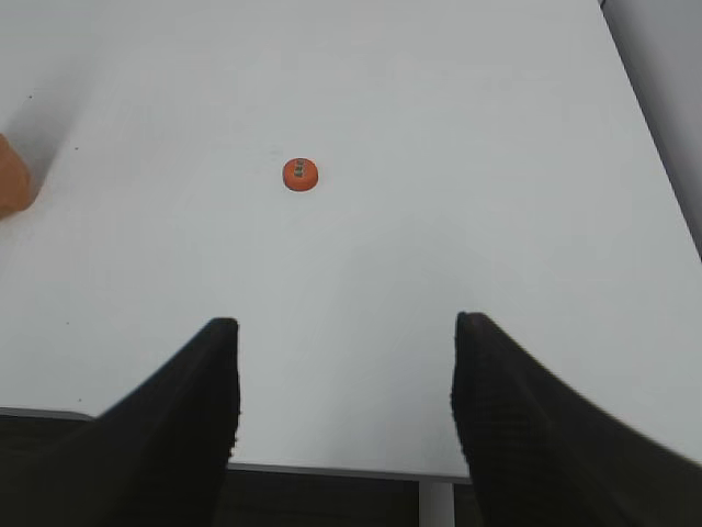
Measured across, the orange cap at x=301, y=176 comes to 0.026 metres.
